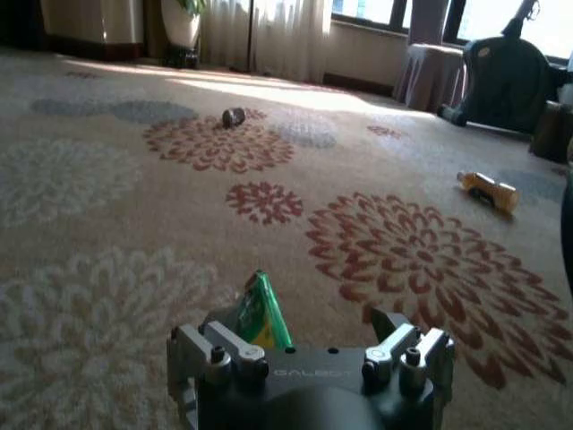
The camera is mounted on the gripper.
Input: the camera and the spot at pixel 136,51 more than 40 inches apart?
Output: Yes.
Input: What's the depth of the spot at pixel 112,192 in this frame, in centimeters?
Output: Approximately 70.7 centimeters.
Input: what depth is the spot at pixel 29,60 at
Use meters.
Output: Approximately 1.790 meters.
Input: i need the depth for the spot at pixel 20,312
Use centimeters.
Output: Approximately 40.5 centimeters.
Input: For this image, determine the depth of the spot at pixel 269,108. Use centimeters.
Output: Approximately 173.2 centimeters.
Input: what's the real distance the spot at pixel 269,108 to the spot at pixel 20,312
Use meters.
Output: Approximately 1.472 meters.
